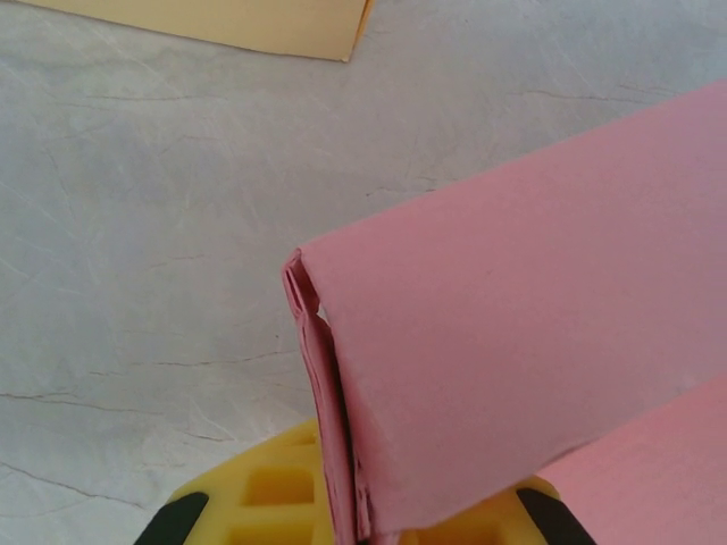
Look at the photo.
1. Who's farther from the camera here, the spot at column 166, row 233 or the spot at column 518, row 458? Reply in plain English.
Farther: the spot at column 166, row 233
2. Which one is more distant from the lens: the spot at column 534, row 107 or the spot at column 183, row 237? Reply in plain English.
The spot at column 534, row 107 is the farther one.
3. How long would a straight line from the spot at column 166, row 233 to the spot at column 518, row 458 be, in cm? Reply in plain English.
Straight line: 12.7cm.
